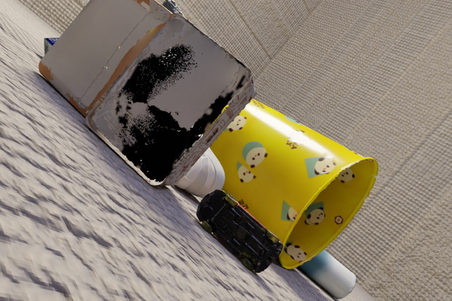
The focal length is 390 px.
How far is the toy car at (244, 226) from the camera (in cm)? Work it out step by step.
Opposite edges: (202, 198), (272, 262)
Physical size ≈ 11.0 cm
Size in pixels = √((272 − 202)² + (262 − 198)²) = 95 px
Distance = focal length × physical size / size in pixels = 390 × 11.0 / 95 = 45.2 cm
